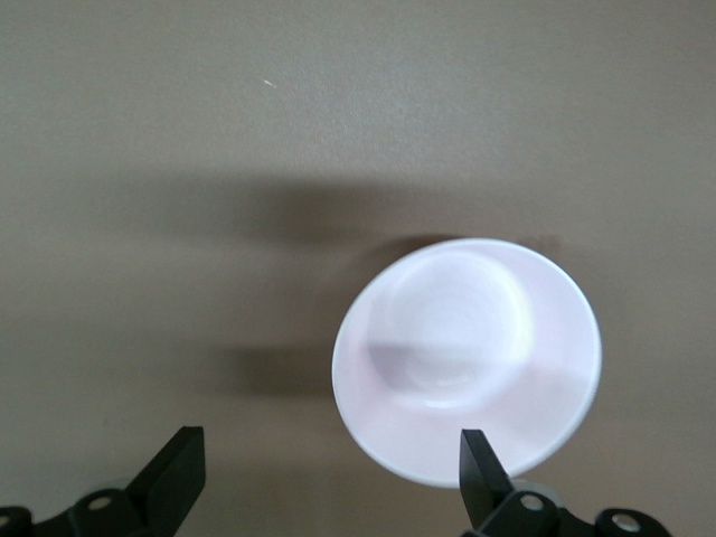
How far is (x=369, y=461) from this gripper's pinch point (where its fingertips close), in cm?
10.8

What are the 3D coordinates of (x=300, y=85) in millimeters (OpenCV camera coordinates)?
(-29, -89, 205)

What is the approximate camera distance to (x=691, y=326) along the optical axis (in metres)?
0.241

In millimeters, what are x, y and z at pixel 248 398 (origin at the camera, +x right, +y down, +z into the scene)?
(-64, 71, 245)

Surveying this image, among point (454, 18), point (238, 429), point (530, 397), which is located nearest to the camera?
point (454, 18)

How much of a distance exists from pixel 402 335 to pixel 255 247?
91mm

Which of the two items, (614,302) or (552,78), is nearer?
(552,78)

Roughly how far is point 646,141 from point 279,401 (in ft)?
0.777

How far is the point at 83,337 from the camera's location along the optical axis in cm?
23.2

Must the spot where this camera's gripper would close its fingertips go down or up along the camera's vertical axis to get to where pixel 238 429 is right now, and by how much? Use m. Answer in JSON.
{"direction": "down", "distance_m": 0.028}

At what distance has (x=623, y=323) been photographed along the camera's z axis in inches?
9.45

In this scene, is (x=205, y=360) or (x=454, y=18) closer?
(x=454, y=18)

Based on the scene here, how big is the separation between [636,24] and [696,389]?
203 mm

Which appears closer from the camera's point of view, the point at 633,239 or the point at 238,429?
the point at 633,239

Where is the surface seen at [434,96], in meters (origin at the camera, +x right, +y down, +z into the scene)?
(0.035, -0.085, 0.208)

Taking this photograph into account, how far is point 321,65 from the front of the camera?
7.99 inches

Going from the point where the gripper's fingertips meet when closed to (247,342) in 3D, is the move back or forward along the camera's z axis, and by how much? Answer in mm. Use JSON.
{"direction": "forward", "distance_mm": 72}

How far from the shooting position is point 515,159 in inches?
8.50

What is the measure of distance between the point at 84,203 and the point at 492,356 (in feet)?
0.745

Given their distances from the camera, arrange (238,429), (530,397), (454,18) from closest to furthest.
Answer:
1. (454,18)
2. (530,397)
3. (238,429)

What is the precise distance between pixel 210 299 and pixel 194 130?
0.085 m

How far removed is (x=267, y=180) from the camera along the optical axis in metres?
0.214

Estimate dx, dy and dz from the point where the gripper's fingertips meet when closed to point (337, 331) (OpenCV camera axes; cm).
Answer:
(-0.3, -3.0, 7.6)

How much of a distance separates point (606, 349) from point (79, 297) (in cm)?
28.9

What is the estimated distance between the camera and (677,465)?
0.871ft

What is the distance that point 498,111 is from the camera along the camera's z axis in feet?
0.690

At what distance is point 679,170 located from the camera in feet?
0.719
